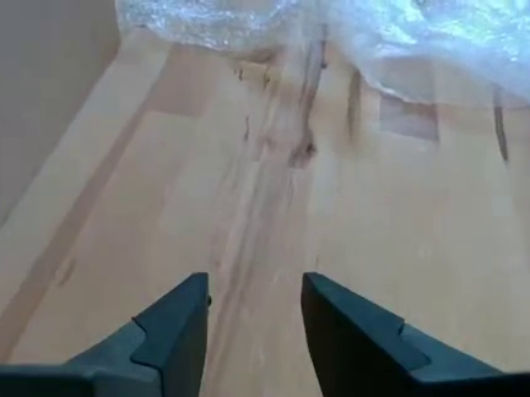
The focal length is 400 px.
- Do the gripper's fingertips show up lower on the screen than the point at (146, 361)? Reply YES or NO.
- NO
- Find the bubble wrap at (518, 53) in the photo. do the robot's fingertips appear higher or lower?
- lower
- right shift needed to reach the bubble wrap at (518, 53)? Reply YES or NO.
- YES
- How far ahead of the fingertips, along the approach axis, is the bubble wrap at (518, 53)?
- approx. 29.7 centimetres
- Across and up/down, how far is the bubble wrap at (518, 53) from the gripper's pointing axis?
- right 26.1 centimetres and up 8.0 centimetres
